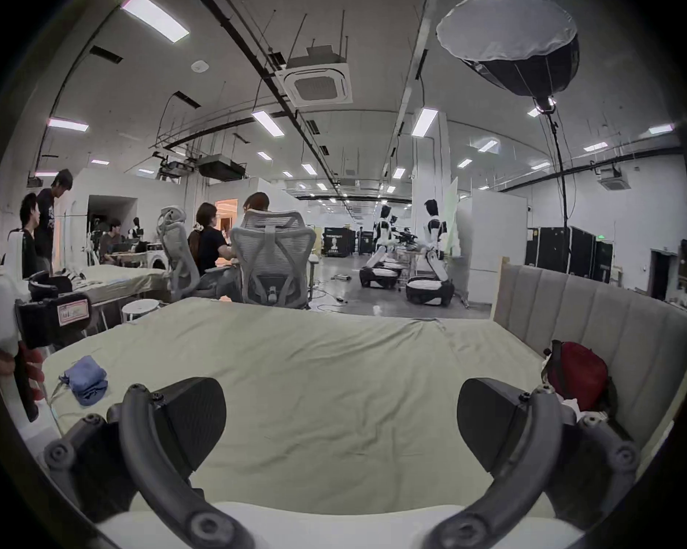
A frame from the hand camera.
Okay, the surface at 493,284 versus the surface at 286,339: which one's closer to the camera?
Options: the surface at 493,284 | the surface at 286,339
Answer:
the surface at 286,339
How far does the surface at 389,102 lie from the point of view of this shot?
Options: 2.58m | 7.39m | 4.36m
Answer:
4.36m
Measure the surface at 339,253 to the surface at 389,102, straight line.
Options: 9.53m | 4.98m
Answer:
4.98m
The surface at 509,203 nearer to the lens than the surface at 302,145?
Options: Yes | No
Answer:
Yes
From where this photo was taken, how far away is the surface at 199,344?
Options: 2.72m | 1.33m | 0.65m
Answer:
0.65m
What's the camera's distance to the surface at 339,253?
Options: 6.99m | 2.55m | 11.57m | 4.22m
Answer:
6.99m
